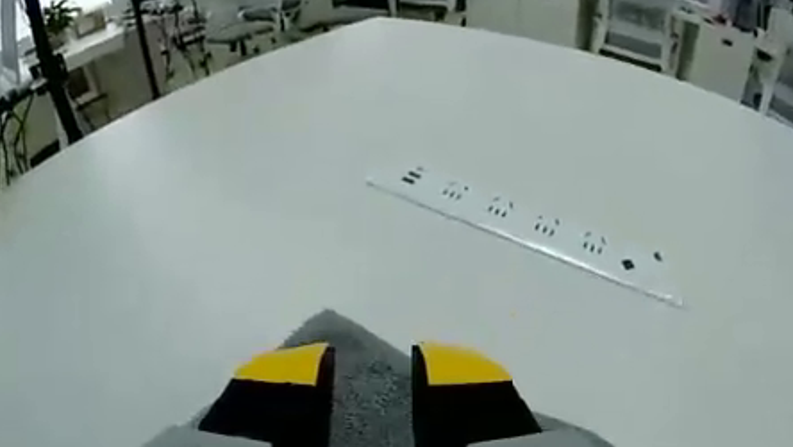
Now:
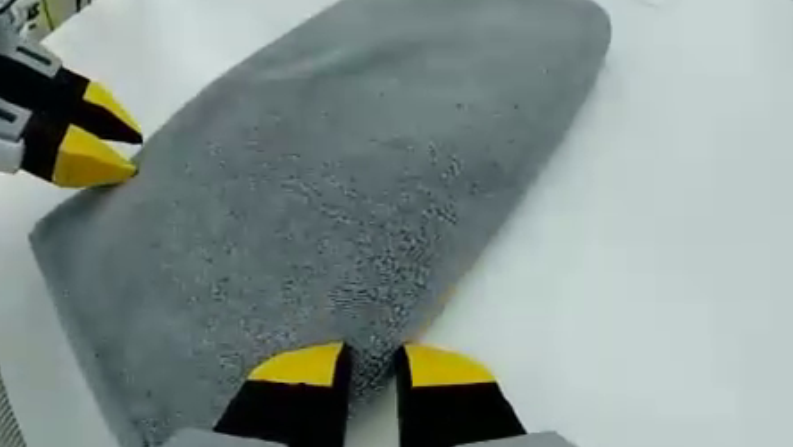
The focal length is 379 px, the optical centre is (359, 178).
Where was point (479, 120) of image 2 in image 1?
out of view
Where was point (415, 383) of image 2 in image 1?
on the gripper
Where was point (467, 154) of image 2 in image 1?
out of view
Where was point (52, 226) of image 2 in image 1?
out of view
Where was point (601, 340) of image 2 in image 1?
out of view
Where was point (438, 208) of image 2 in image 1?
out of view
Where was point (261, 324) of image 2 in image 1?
out of view
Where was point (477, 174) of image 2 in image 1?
out of view
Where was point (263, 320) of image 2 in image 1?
out of view
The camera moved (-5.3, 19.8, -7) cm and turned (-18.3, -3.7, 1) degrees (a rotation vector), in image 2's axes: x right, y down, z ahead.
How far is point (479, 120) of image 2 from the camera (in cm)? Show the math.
Match in image 1: out of view, so can't triangulate
Estimated depth: about 16.5 cm
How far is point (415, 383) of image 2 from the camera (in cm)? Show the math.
Match in image 1: it moves with the camera, so can't triangulate
Estimated depth: about 8.6 cm
